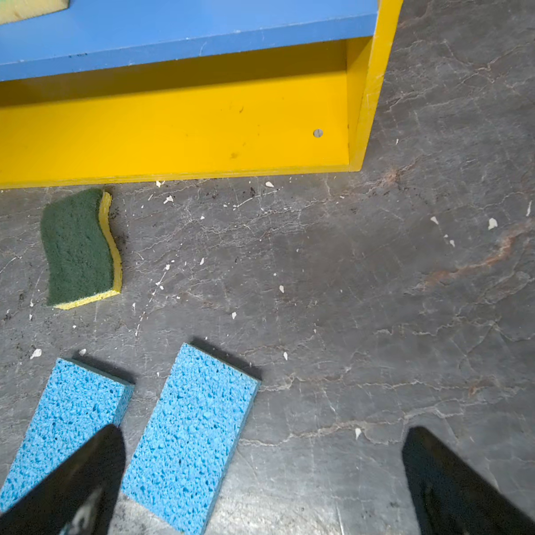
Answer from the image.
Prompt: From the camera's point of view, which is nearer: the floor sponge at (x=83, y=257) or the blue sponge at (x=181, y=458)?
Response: The blue sponge, by the look of it.

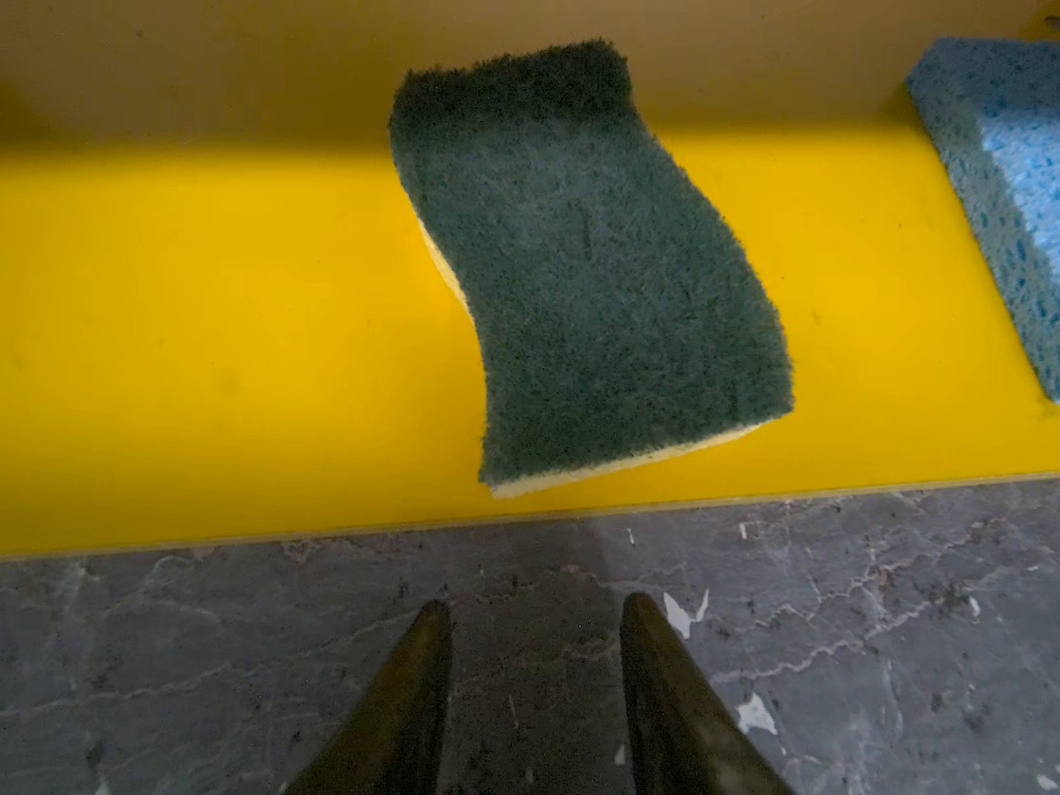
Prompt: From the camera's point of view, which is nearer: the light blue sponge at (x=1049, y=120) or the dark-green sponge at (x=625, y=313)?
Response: The dark-green sponge, by the look of it.

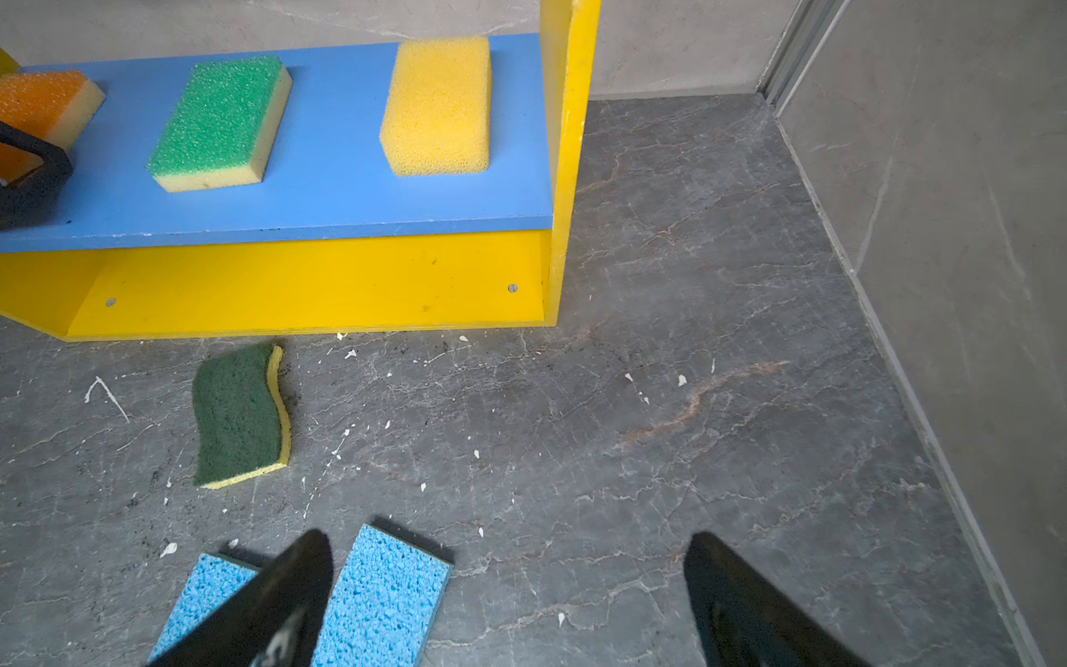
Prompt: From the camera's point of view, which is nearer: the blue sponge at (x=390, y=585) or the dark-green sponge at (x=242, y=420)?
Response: The blue sponge, by the look of it.

